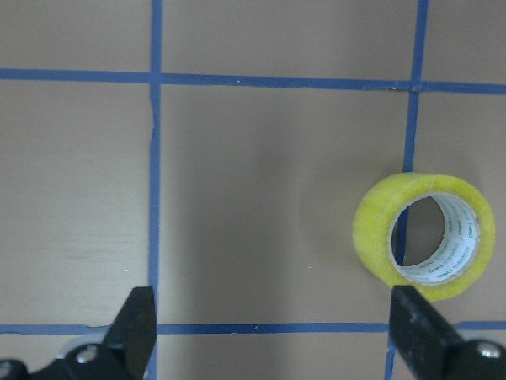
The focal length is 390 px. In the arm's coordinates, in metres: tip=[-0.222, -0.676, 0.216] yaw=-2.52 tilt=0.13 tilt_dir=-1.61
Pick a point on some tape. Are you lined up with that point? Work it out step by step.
Tape: at (460, 260)
Where the gripper would land: (242, 218)
Gap right in the picture: about 0.194 m
Gap up in the picture: about -0.040 m
Picture right, in the arm's axes = (cos(yaw), sin(yaw)) = (cos(-2.52), sin(-2.52)) = (-0.813, -0.582)
Picture up, in the arm's axes = (-sin(yaw), cos(yaw)) = (0.582, -0.813)
Move = gap right * picture right + gap up * picture up = 0.194 * (-0.813, -0.582) + (-0.040) * (0.582, -0.813) = (-0.181, -0.080) m
New position = tip + move = (-0.222, -0.676) + (-0.181, -0.080) = (-0.403, -0.756) m
Distance to move = sqrt((-0.181)^2 + (-0.080)^2) = 0.198 m
Lined up (within 0.02 m)? 0.198 >= 0.02, so no
